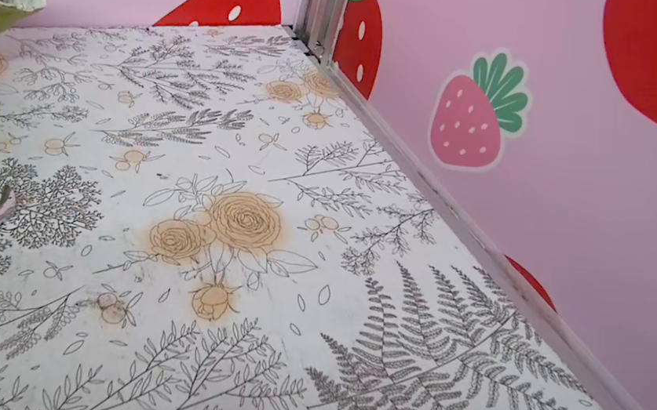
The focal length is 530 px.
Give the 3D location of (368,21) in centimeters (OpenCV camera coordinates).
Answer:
(3.2, -15.7, 48.9)

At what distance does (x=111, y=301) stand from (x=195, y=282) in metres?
0.040

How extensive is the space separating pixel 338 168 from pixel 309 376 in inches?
5.62

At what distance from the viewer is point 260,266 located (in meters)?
0.267

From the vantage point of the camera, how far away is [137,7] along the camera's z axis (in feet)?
1.457

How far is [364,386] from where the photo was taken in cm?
23.8

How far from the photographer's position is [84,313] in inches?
8.53

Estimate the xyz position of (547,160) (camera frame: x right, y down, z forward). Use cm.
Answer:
(12.5, -2.7, 35.3)

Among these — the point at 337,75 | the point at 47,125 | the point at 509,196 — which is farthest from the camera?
the point at 337,75

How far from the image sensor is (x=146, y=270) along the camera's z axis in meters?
0.243

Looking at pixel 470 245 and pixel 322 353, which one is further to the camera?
pixel 470 245

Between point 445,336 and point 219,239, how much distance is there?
115mm

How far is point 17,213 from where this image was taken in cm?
24.2

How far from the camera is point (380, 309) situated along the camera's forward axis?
27.1 centimetres

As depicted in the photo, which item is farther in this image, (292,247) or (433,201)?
(433,201)

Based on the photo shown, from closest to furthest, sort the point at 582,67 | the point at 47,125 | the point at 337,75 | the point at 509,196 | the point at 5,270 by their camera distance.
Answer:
the point at 5,270
the point at 47,125
the point at 582,67
the point at 509,196
the point at 337,75

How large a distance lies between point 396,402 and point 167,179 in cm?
15.8

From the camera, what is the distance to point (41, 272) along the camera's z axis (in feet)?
0.733

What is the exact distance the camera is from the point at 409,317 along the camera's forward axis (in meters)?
0.274

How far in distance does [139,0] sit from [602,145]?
36.1cm

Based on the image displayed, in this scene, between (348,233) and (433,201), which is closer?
(348,233)

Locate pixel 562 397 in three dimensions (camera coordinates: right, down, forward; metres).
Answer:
(0.096, 0.077, 0.266)

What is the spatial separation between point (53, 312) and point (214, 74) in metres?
0.227
